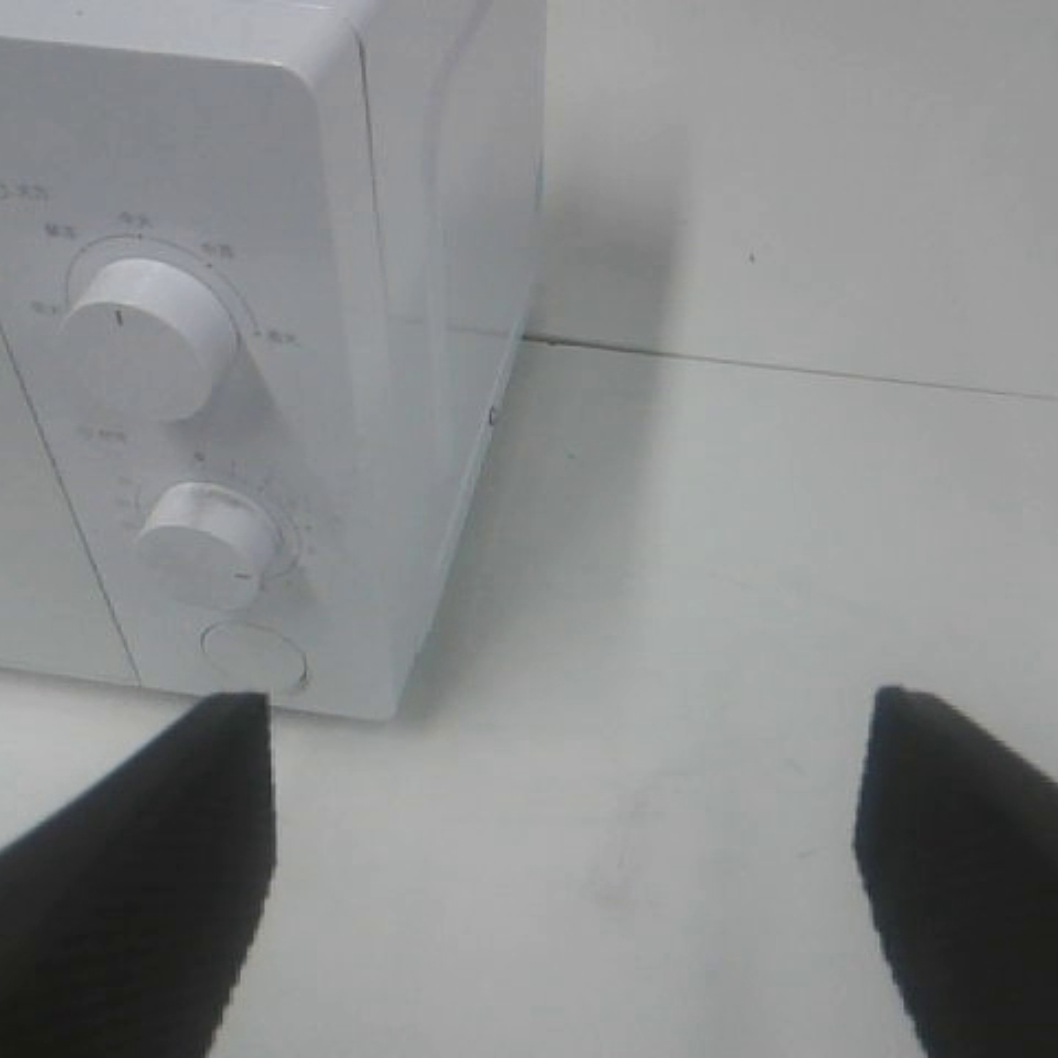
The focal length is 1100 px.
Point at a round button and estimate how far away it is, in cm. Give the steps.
Location: (150, 340)
Endpoints: (107, 405), (188, 277)
Span in the image = √((188 - 107)² + (405 - 277)²) = 151 px
Real span ≈ 4.0 cm
Distance from the camera = focal length · real span / span in the image = 1100 · 4.0 / 151 = 29.1 cm
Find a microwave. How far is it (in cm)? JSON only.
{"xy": [199, 254], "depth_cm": 26.8}
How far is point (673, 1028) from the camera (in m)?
0.340
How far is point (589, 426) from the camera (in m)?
0.545
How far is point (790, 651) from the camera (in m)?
0.449
